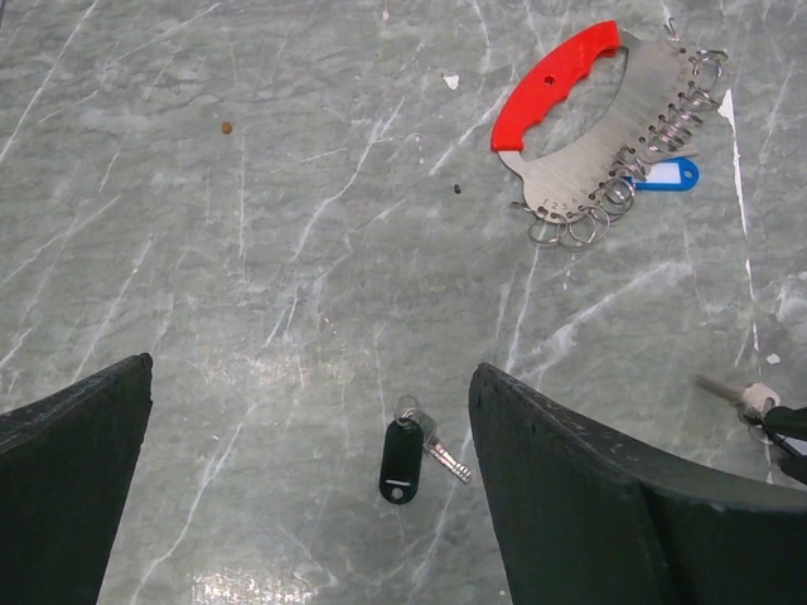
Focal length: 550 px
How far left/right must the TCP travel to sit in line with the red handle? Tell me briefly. Around 0.148 metres right.
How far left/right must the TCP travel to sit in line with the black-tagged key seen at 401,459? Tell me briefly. Around 0.046 metres right.
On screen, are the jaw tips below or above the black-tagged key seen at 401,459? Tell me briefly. The jaw tips appear above the black-tagged key seen at 401,459 in the photo.
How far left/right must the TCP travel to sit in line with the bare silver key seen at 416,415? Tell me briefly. Around 0.056 metres right.
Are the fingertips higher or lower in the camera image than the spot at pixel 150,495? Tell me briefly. The fingertips are higher in the camera image.
